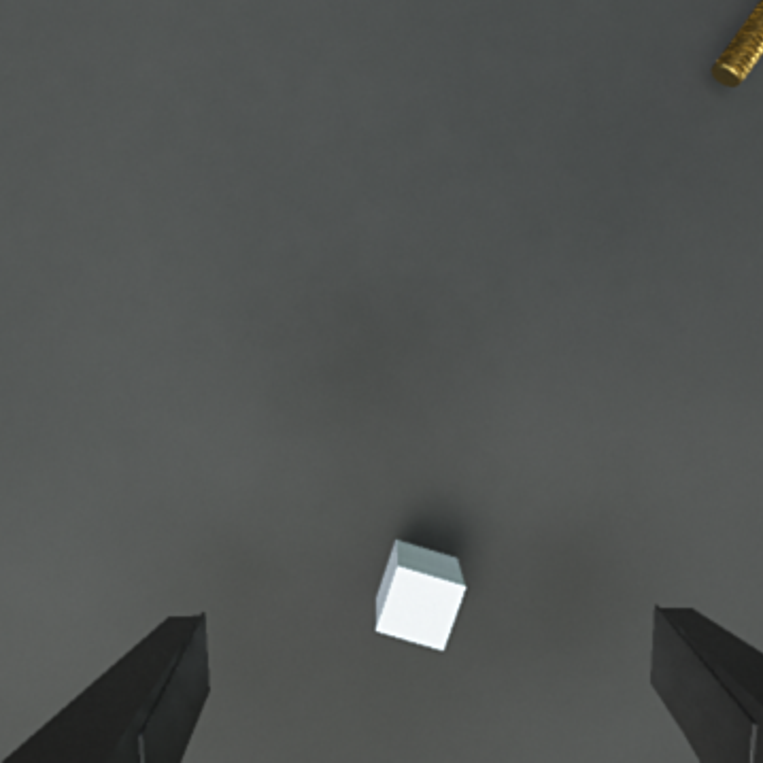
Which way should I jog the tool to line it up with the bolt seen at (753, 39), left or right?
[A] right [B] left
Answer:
A
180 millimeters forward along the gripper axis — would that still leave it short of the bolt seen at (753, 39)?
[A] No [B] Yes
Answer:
A
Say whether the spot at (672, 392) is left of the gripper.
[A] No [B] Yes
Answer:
A
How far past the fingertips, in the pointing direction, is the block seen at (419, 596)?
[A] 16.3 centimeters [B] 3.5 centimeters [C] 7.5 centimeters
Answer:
C
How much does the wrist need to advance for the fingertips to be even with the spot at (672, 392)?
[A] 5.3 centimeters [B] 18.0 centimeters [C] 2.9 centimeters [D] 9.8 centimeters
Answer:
D
